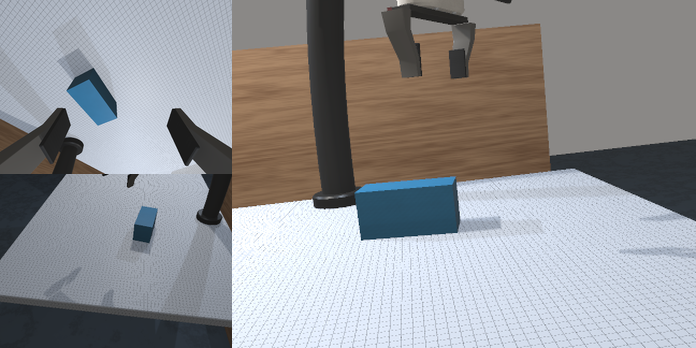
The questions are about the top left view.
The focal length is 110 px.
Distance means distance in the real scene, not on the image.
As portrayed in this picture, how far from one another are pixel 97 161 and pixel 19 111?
369mm

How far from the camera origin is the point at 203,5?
20.7 cm

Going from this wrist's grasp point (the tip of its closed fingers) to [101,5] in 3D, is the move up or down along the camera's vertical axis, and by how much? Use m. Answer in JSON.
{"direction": "up", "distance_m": 0.174}

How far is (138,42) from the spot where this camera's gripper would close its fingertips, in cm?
19.5

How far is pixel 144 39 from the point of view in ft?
0.771

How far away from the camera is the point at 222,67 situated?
273 millimetres

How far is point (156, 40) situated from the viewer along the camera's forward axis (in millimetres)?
237

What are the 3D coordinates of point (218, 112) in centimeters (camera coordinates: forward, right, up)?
(35.3, 32.7, -8.2)

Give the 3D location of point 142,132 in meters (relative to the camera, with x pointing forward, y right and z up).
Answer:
(0.394, 0.095, -0.161)

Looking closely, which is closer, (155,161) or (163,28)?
(163,28)

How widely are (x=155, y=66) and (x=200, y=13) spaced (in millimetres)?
126

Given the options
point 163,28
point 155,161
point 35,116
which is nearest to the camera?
point 163,28

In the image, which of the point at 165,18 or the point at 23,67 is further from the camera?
the point at 23,67

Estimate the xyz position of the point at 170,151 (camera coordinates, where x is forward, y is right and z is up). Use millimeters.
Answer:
(467, 230, -274)

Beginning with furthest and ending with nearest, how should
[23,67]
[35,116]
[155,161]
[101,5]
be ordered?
[155,161]
[35,116]
[23,67]
[101,5]

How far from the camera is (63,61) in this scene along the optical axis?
0.256 metres

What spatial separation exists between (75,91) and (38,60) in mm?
121

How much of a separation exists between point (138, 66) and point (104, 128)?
0.240 m

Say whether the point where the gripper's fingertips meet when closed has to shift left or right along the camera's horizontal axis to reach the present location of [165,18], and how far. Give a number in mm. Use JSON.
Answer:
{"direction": "right", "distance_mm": 96}

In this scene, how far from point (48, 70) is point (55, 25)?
0.342ft

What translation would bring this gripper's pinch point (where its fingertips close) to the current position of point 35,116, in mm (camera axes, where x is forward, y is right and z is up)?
(250, -251, -66)

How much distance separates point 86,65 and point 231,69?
358mm

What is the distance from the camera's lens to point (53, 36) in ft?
0.747

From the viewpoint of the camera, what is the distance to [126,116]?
1.153 feet

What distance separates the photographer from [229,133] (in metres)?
0.412

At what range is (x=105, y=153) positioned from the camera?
1.514 feet
